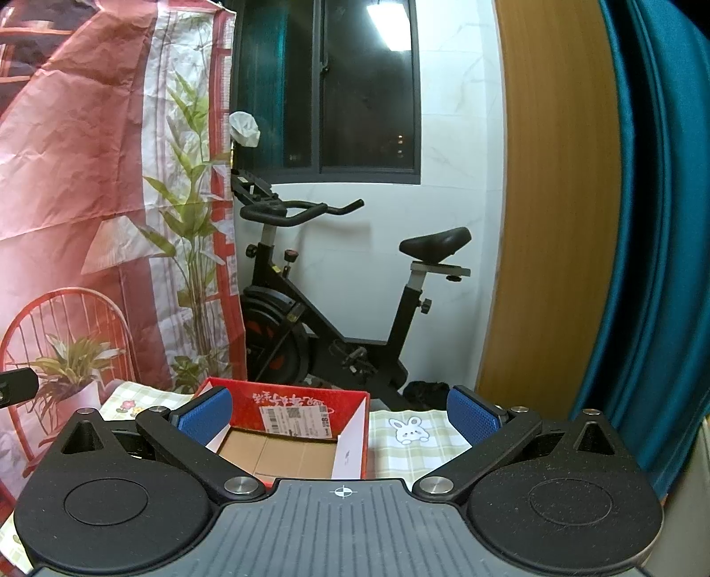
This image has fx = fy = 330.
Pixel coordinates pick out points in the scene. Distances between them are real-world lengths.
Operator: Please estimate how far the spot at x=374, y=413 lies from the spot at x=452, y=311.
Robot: approximately 0.817 m
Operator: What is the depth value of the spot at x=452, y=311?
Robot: approximately 1.378 m
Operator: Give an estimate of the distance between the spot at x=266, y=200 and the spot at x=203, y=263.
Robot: approximately 0.359 m
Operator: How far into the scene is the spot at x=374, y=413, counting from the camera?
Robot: approximately 0.708 m
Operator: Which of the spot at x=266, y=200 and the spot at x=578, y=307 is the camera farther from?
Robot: the spot at x=266, y=200
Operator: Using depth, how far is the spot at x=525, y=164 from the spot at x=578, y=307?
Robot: approximately 0.356 m
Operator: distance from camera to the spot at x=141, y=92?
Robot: approximately 0.623 m
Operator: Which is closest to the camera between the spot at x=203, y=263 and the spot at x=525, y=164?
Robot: the spot at x=525, y=164
